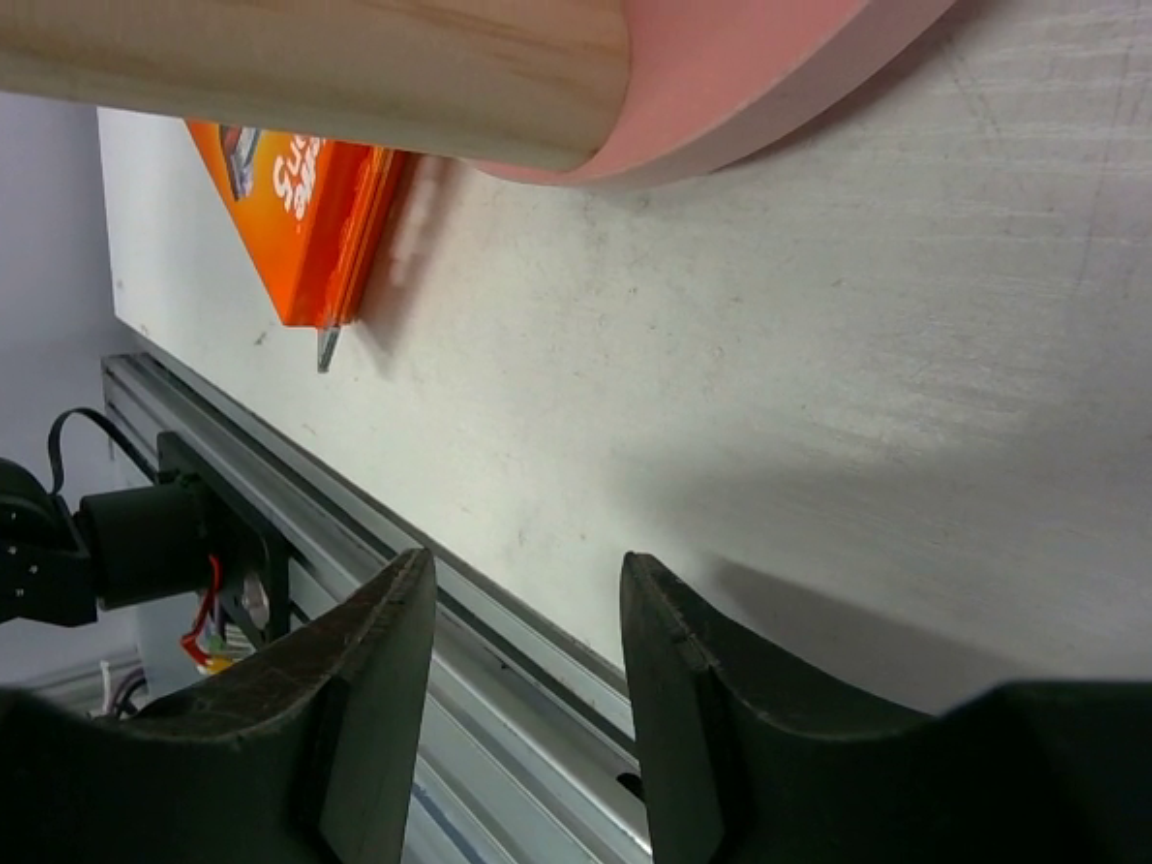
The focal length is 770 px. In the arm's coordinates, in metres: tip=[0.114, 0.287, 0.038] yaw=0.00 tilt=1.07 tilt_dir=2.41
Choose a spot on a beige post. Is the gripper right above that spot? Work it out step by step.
Beige post: pixel (517, 82)
Spot straight below the gripper: (636, 526)
Error right in the picture: about 0.021 m (measured in the arm's xy plane; from this camera angle, the point appears left of the landing spot)
Error up in the picture: about 0.080 m
Picture right, in the arm's axes = (cos(yaw), sin(yaw)) = (cos(0.00), sin(0.00)) = (1.000, 0.000)
Picture up, in the arm's axes = (-sin(yaw), cos(yaw)) = (0.000, 1.000)
Move = error right * picture right + error up * picture up = 0.021 * (1.000, 0.000) + 0.080 * (0.000, 1.000) = (0.021, 0.080) m
Goal = tip + move = (0.114, 0.287) + (0.021, 0.080) = (0.135, 0.367) m
Length of the move = sqrt(0.021^2 + 0.080^2) = 0.083 m
Lined up (within 0.02 m)? 0.083 >= 0.02, so no
